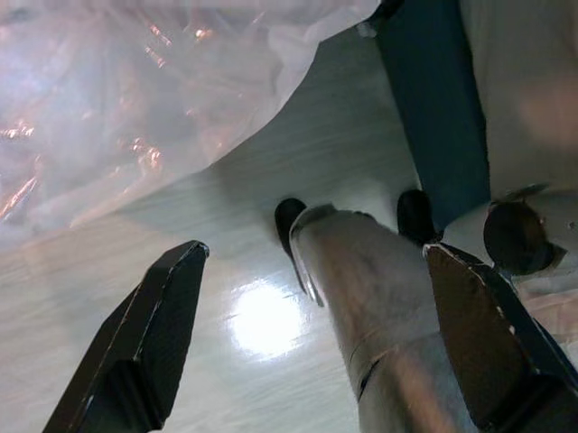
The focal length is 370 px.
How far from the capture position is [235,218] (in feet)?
2.114

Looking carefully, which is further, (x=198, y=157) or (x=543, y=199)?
(x=543, y=199)

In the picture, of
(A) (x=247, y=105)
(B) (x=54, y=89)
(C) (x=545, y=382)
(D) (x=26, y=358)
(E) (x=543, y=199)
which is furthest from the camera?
(D) (x=26, y=358)

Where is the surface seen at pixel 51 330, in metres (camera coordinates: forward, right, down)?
(0.609, -0.401, 0.192)

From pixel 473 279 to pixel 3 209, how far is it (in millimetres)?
183

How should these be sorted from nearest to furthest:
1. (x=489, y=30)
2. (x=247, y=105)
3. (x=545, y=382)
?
(x=545, y=382), (x=247, y=105), (x=489, y=30)

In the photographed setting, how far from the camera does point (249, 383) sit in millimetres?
665

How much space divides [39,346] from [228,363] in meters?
0.314

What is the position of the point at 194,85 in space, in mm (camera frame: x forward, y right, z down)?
(190, -50, -68)

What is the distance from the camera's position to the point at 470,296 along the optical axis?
0.086m

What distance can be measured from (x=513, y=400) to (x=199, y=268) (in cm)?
7.9

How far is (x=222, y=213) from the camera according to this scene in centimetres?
63.8

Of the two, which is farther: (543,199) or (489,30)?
(489,30)

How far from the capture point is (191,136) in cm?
19.4

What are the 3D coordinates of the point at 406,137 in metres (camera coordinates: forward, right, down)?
(0.699, 0.218, -0.148)

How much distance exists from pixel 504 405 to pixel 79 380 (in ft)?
0.264

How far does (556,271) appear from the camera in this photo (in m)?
0.369

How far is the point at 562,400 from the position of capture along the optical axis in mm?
65

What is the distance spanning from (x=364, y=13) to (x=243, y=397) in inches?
25.55

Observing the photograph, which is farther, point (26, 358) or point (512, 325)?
point (26, 358)

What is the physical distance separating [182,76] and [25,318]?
0.612 meters

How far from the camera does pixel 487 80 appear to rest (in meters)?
0.495

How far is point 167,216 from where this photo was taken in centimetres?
62.2
